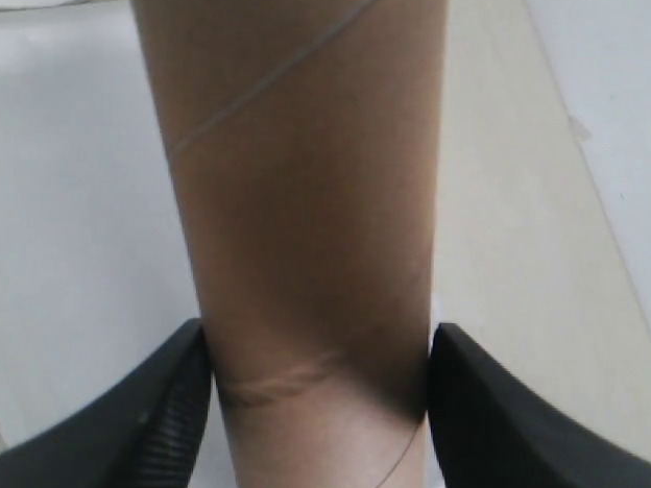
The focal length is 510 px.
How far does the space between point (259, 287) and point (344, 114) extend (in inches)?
1.23

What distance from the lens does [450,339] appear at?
0.11 meters

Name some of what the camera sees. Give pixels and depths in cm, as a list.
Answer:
- tube (307, 201): 7.5 cm

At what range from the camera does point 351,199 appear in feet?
0.25

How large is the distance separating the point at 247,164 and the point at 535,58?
393 millimetres

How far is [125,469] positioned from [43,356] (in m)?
0.15

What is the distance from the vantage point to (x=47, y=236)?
0.20 meters

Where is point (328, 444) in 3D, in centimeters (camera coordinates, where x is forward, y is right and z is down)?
(9.9, 0.0, 3.8)

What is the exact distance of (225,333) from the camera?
95 mm

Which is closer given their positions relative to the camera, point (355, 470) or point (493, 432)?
point (493, 432)

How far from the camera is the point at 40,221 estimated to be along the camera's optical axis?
19.5cm

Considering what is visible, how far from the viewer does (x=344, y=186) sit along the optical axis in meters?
0.08

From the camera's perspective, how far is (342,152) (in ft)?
0.24

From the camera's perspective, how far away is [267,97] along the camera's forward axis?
6.7 cm

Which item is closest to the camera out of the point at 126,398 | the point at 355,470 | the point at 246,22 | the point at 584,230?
the point at 246,22

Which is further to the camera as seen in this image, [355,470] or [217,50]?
[355,470]

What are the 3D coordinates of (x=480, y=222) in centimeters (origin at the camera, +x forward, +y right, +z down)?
(33.5, 10.1, -1.4)

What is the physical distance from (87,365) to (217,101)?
0.16 metres
